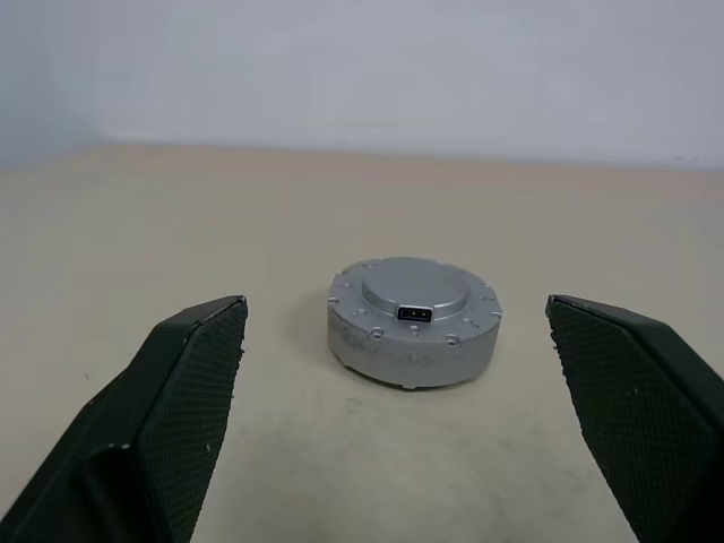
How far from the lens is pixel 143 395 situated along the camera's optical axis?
61mm

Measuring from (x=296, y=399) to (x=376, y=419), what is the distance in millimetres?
36

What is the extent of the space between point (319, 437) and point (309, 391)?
0.092ft

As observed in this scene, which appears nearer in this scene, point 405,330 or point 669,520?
point 669,520

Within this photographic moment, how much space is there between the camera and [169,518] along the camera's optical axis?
62 mm

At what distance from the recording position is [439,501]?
154mm

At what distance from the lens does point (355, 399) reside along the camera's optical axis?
19.9 cm

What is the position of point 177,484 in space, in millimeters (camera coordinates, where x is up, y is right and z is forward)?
(-31, -27, 65)

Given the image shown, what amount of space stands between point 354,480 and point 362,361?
0.058 m

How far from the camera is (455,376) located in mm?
204

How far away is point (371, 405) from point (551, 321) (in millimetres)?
112

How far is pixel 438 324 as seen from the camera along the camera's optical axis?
8.09 inches

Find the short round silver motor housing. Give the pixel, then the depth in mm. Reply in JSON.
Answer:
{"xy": [413, 322], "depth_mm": 206}

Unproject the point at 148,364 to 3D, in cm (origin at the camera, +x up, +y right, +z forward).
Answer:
(-1.3, -3.2, 6.6)

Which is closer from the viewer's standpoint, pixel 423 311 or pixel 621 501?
pixel 621 501

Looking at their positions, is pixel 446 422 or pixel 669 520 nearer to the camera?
pixel 669 520

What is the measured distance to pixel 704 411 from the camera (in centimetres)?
5.9

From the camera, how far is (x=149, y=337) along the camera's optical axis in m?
0.073
